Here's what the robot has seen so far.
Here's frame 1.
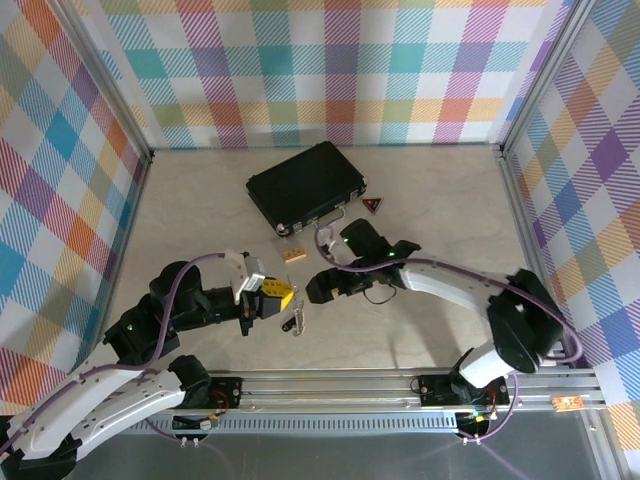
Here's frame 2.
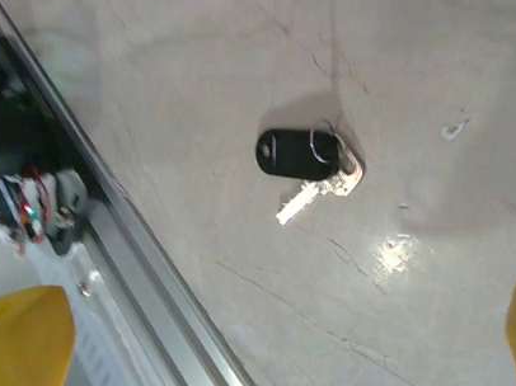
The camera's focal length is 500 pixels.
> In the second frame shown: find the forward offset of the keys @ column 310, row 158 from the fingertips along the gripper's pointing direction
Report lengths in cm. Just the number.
12.0
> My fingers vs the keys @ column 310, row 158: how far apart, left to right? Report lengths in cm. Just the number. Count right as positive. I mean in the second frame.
1.1
